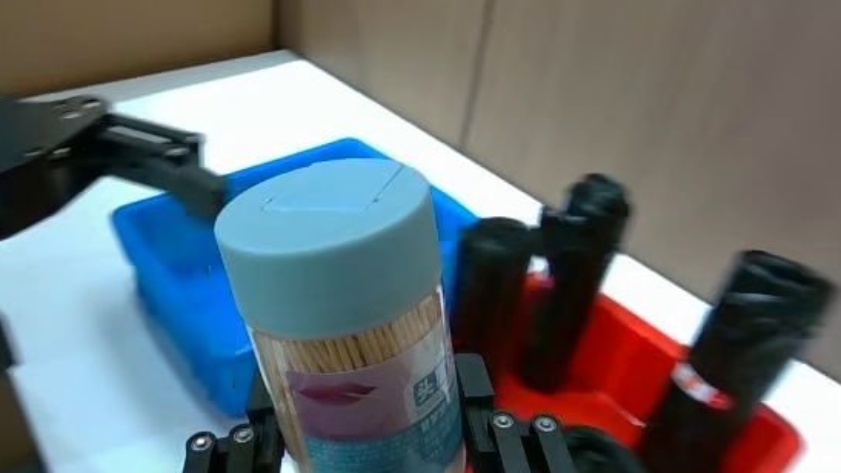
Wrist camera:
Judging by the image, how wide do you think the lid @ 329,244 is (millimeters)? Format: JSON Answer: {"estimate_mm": 43}
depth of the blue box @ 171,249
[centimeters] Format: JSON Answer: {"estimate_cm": 48.2}
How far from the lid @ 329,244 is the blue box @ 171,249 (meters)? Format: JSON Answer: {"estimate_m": 0.400}
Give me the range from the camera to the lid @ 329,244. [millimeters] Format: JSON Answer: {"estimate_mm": 110}
